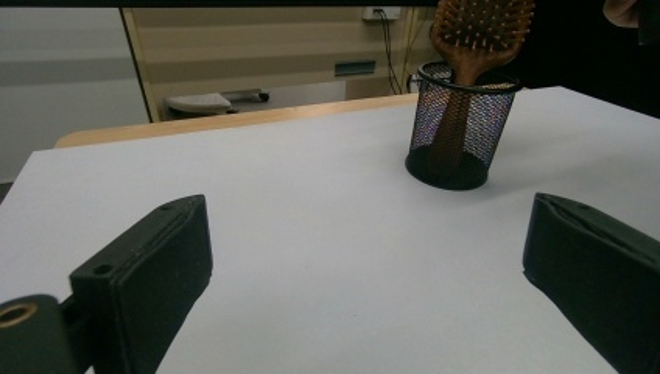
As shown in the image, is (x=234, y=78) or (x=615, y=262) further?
(x=234, y=78)

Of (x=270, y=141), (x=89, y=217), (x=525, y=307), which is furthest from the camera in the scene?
(x=270, y=141)

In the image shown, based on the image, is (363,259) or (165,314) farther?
(363,259)

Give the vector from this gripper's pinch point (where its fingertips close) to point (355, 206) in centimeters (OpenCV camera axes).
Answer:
(1.2, 0.9, 18.0)

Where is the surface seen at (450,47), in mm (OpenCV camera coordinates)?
(113, -131, 316)

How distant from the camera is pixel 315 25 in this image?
1.40 meters

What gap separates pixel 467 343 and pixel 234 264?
0.506 ft

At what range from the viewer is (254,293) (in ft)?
0.70

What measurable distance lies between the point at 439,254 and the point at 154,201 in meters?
0.24

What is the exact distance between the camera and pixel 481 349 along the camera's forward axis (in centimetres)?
18.6

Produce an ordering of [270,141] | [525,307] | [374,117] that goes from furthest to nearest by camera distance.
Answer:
[374,117]
[270,141]
[525,307]

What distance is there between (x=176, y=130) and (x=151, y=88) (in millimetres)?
1004

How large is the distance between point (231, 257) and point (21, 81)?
130.9 centimetres

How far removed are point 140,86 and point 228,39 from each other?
36.8 centimetres

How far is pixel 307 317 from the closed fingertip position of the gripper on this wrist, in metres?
0.11

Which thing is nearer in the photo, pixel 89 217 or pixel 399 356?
pixel 399 356

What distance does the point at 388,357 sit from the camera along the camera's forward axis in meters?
0.18

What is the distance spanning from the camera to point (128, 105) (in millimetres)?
1250

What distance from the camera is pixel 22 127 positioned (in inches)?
44.84

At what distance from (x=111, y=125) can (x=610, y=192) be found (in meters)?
1.45

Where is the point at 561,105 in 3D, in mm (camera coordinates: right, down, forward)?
(368, -131, 535)

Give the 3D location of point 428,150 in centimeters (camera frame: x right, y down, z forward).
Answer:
(9.2, -3.5, 31.8)

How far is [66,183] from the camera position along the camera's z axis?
11.97 inches

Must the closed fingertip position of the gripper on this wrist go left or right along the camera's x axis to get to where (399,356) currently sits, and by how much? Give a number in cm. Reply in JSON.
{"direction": "right", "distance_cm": 2.7}

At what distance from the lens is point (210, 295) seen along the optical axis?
0.690ft

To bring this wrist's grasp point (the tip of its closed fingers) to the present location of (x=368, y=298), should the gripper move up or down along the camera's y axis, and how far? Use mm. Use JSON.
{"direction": "down", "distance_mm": 63}

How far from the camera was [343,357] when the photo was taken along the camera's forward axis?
0.18m
